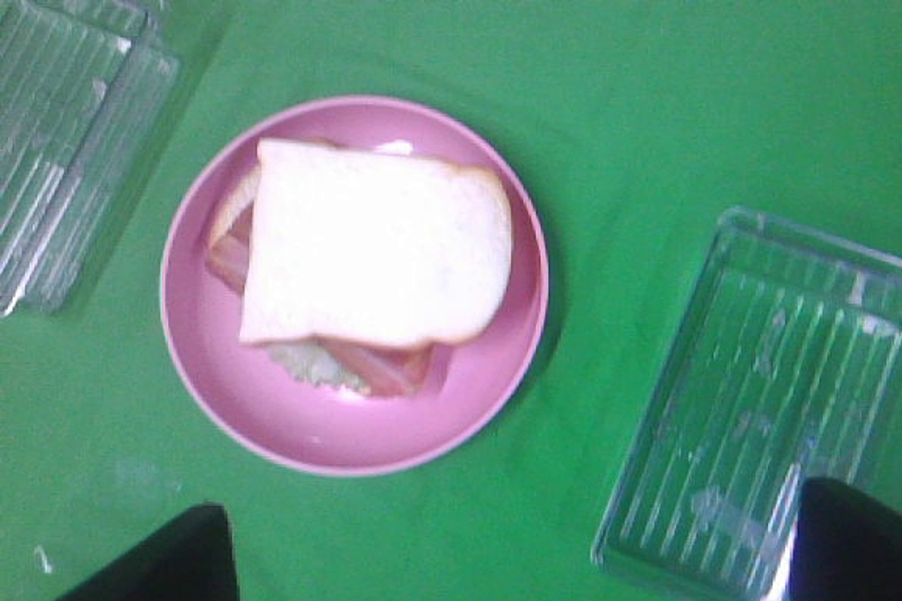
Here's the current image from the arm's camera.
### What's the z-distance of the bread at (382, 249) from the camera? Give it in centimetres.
Approx. 38.4 cm.

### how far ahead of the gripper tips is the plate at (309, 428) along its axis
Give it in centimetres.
Approx. 27.9 cm.

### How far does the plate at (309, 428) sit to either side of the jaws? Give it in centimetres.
9.7 cm to the left.

